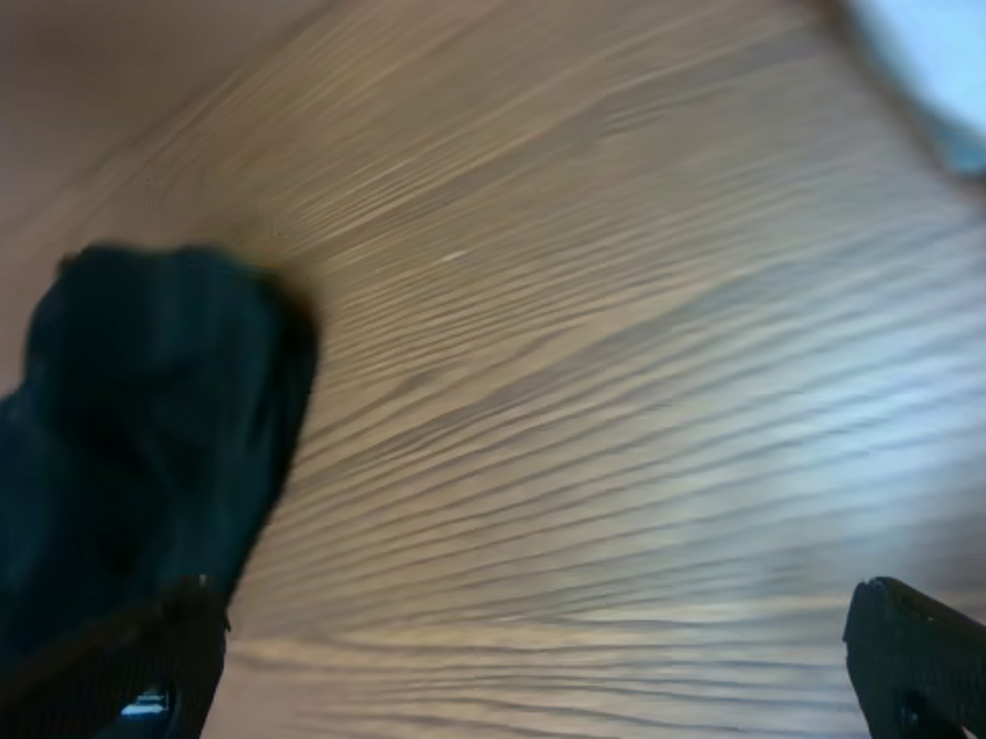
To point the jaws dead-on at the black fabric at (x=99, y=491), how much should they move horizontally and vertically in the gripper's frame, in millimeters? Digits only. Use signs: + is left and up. (+270, -168)
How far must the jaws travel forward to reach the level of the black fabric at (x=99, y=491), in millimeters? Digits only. 265
